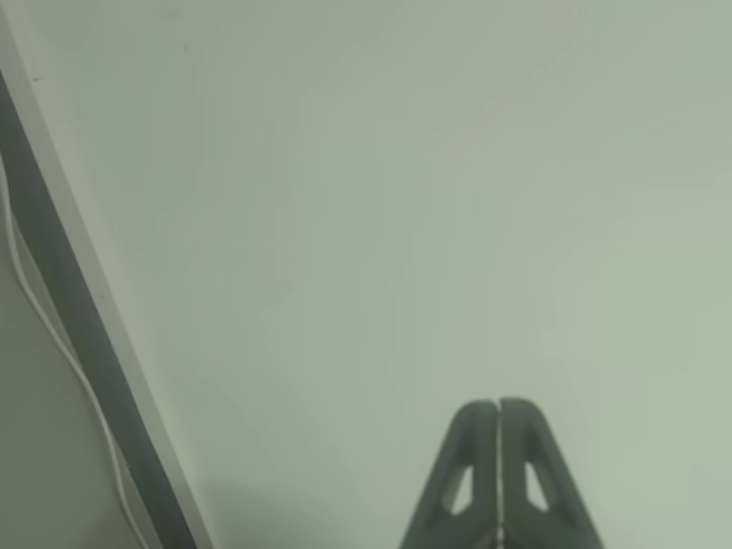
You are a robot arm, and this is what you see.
Input: distance from camera to pixel <153, 22>? Measure in centimeters. Format: JSON
Output: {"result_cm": 66.4}
Input: How far is pixel <359, 330> from where the picture was taken? Measure in centimeters. Format: JSON
Output: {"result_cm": 74.3}
Input: So how far away from us is pixel <604, 401> in this picture? Measure in centimeters. Format: JSON
Output: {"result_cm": 70.5}
Input: Camera-to-pixel <102, 205> range? Measure in centimeters. Format: JSON
Output: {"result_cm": 75.3}
Input: Depth of pixel <190, 159> from the viewer? Measure in centimeters. Format: JSON
Output: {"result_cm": 70.8}
Input: What's the distance between pixel <102, 205> and pixel <359, 330>? Measure in centimeters. Format: JSON
Output: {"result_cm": 27.4}
Input: Find the real distance, not the image one, between pixel <604, 401> and pixel <69, 235>. Measure in centimeters. Format: JSON
Output: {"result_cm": 56.3}
